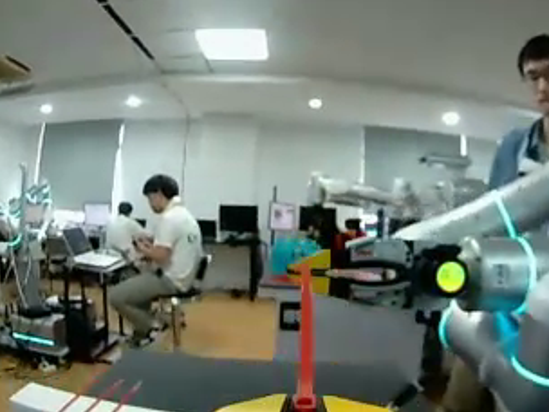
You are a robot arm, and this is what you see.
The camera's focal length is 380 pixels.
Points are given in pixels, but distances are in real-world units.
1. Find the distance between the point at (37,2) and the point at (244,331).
Roughly 3.34 metres
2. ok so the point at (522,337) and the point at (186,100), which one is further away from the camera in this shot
The point at (186,100)
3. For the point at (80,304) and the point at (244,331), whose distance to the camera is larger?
The point at (244,331)
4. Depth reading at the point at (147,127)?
Roughly 5.48 metres
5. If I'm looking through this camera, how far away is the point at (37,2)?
Roughly 2.15 metres
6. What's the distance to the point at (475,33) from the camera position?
Roughly 2.55 metres
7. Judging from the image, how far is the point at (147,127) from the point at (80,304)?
Roughly 3.53 metres
